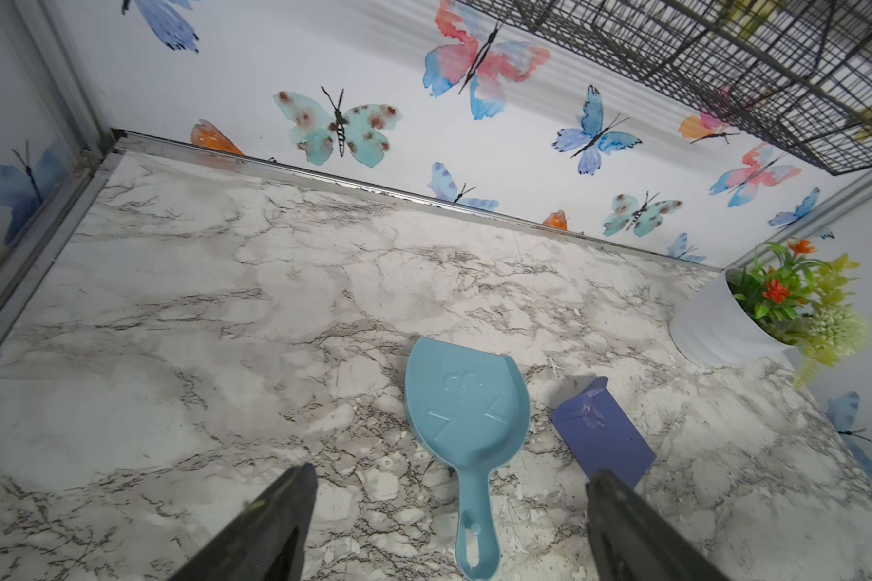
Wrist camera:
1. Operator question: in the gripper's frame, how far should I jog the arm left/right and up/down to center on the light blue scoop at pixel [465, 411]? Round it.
right by 2 cm, down by 17 cm
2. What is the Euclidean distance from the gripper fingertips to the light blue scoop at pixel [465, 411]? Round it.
26 cm
